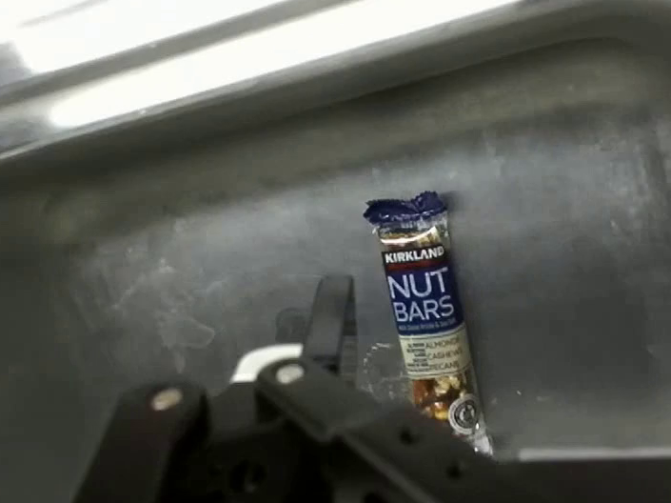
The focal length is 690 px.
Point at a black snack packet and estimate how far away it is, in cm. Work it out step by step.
Location: (424, 306)
Opposite edges: (395, 326), (464, 314)
Size in the image = sqrt((464 - 395)^2 + (326 - 314)^2) = 70 px
Real size ≈ 3.6 cm
Depth = focal length * real size / size in the image = 690 * 3.6 / 70 = 35.5 cm
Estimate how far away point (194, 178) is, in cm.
37.3
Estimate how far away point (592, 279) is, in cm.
34.8
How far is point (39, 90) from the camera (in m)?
0.246
